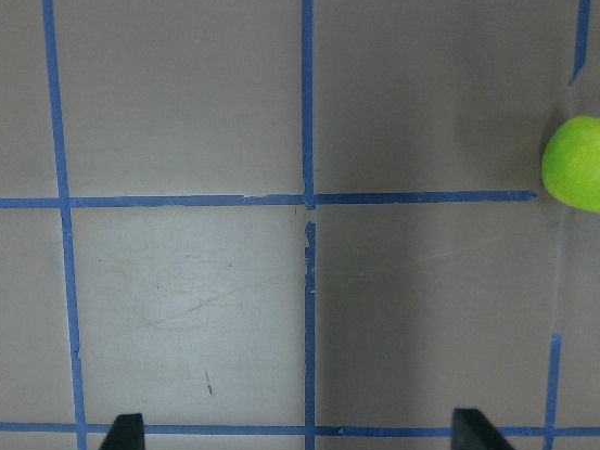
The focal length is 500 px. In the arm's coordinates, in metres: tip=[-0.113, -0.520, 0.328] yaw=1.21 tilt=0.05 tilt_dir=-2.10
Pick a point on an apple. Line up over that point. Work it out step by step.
Apple: at (572, 152)
Going straight down, the gripper lands at: (286, 264)
Error right in the picture ~ 0.235 m
Error up in the picture ~ 0.098 m
Picture right, in the arm's axes = (cos(yaw), sin(yaw)) = (cos(1.21), sin(1.21)) = (0.353, 0.936)
Picture up, in the arm's axes = (-sin(yaw), cos(yaw)) = (-0.936, 0.353)
Move = error right * picture right + error up * picture up = 0.235 * (0.353, 0.936) + 0.098 * (-0.936, 0.353) = (-0.009, 0.255) m
Goal = tip + move = (-0.113, -0.520) + (-0.009, 0.255) = (-0.122, -0.265) m
Length of the move = sqrt((-0.009)**2 + 0.255**2) = 0.255 m
Lined up to begin with (within 0.02 m)? 0.255 >= 0.02, so no
